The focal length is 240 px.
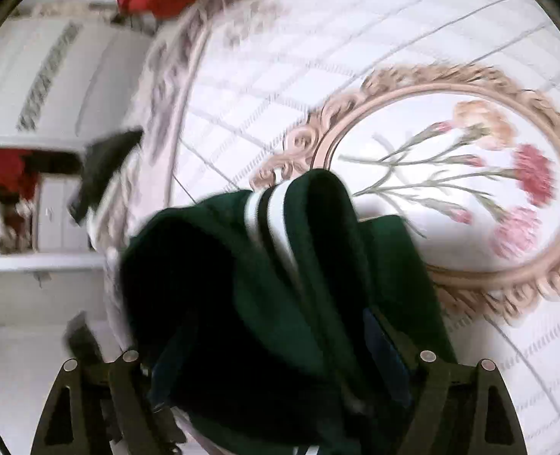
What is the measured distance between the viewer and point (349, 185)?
0.583 ft

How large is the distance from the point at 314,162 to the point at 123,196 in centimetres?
59.1

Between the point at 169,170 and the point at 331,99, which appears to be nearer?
the point at 331,99

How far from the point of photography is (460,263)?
0.125m

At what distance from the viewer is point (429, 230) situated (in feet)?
0.459

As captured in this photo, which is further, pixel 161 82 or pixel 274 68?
pixel 161 82

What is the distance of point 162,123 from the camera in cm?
40.0

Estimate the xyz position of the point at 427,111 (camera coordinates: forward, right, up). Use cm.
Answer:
(13.8, 11.1, 9.0)

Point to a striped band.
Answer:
(269, 217)

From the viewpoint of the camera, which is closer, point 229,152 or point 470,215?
point 470,215

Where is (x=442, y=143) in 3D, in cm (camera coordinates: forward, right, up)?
(13.2, 11.6, 6.2)

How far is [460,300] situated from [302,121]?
0.653 ft

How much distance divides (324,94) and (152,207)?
356mm

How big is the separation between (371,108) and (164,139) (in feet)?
1.211

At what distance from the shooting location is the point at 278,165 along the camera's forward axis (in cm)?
22.0

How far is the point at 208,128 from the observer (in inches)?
11.65

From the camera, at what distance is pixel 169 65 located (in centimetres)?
42.9

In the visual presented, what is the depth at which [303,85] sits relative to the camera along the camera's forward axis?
20.6cm
